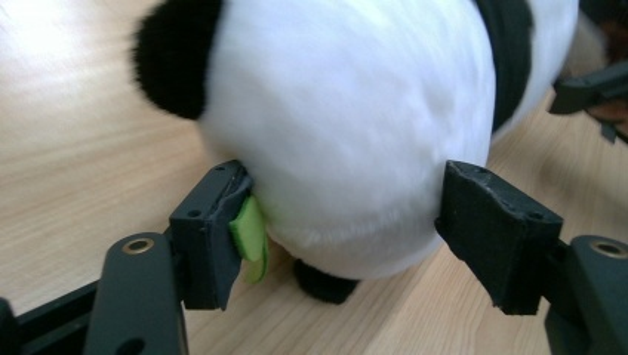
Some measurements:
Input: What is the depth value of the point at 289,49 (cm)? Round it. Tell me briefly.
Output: Looking through the camera, the point at 289,49 is about 10cm away.
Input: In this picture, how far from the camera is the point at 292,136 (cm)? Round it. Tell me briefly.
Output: From the lens, the point at 292,136 is about 11cm away.
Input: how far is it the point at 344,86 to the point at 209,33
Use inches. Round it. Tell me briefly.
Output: The vector from the point at 344,86 to the point at 209,33 has a length of 2in.
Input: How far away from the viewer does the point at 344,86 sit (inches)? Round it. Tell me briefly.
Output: The point at 344,86 sits 4in from the camera.
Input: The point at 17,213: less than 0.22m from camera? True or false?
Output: True
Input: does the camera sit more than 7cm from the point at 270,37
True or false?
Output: True
